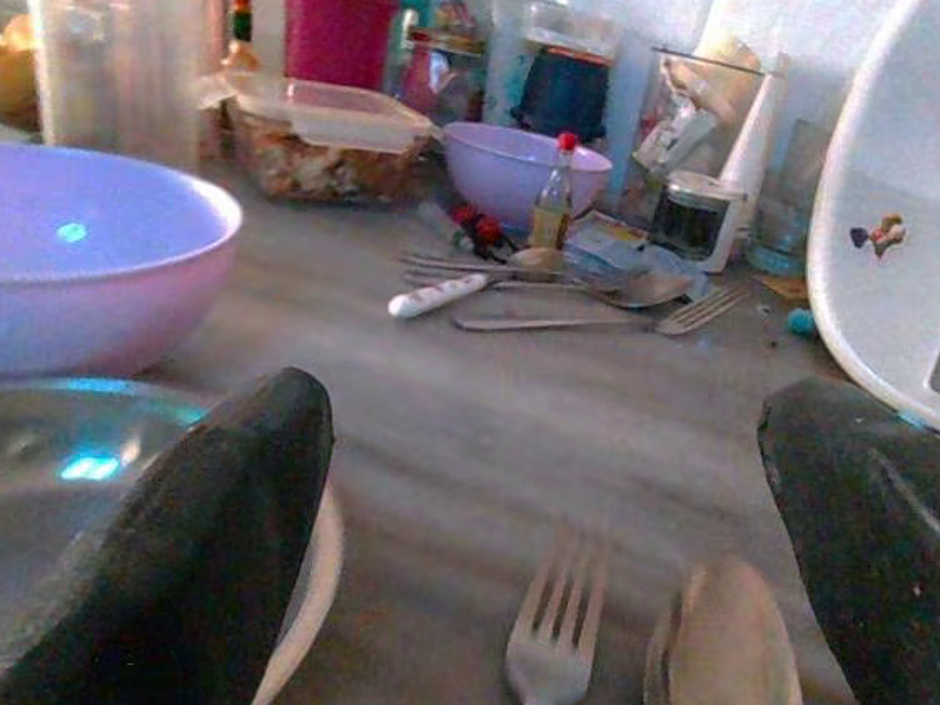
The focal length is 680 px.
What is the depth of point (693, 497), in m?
0.258
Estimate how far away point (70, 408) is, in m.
0.193
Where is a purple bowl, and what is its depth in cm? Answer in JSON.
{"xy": [500, 164], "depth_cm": 48.3}
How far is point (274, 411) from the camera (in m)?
0.082
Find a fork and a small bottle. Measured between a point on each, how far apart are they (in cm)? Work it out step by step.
Fork: at (551, 642), depth ≈ 18.0 cm
Small bottle: at (551, 216), depth ≈ 46.2 cm
Difference in the image plane ≈ 17.7 cm
Depth difference = 46.2 − 18.0 = 28.2 cm
Distance = √(difference in the image plane² + depth difference²) = √(17.7² + 28.2²) = 33.3 cm
